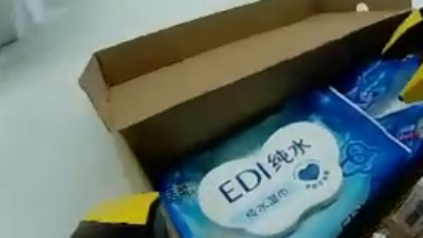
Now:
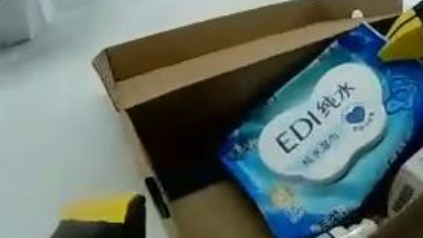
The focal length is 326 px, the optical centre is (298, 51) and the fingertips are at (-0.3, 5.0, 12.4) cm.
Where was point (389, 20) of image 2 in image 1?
[399, 17]
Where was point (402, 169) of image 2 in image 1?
[418, 184]
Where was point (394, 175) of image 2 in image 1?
[409, 189]
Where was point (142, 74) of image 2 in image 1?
[136, 79]
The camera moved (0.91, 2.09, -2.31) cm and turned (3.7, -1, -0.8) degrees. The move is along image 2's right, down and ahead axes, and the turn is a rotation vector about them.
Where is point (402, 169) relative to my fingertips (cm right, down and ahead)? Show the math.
In image 1: (418, 184)
Lens distortion: too large to triangulate
Depth ~ 20.8 cm
Right of the camera ~ 7.2 cm
Down from the camera ~ 8.2 cm
From the fingertips = (right, down, depth) - fingertips = (7.2, 8.2, 20.8) - (-0.3, 5.0, 12.4) = (7.5, 3.2, 8.4) cm
Between the fingers? no
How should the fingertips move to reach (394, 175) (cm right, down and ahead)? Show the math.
In image 1: (409, 189)
Lens distortion: too large to triangulate
Depth ~ 21.9 cm
Right of the camera ~ 7.0 cm
Down from the camera ~ 9.1 cm
From the fingertips = (right, down, depth) - fingertips = (7.0, 9.1, 21.9) - (-0.3, 5.0, 12.4) = (7.3, 4.1, 9.5) cm
Between the fingers? no
